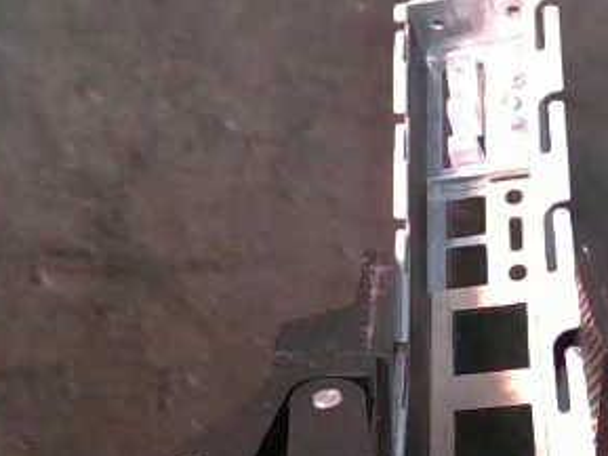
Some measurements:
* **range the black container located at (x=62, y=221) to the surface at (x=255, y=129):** 4.4 centimetres
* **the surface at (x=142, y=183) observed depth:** 17.4 centimetres
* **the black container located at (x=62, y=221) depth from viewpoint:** 16.5 centimetres
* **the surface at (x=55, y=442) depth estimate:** 14.7 centimetres
